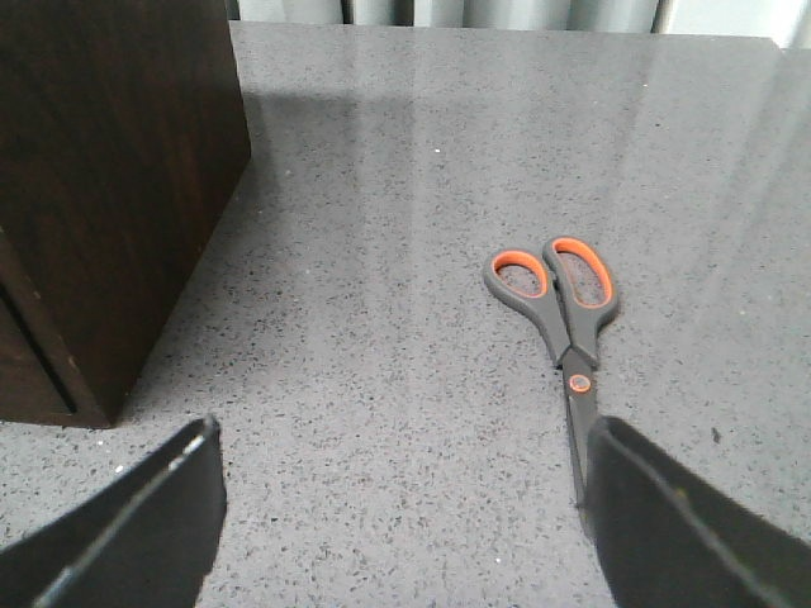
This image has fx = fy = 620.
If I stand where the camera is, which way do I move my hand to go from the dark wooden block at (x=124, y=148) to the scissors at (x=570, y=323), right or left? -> Right.
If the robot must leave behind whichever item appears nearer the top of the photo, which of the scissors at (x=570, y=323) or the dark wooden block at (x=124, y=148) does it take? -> The scissors.
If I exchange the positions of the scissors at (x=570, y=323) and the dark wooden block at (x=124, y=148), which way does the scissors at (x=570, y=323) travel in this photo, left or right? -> Left.
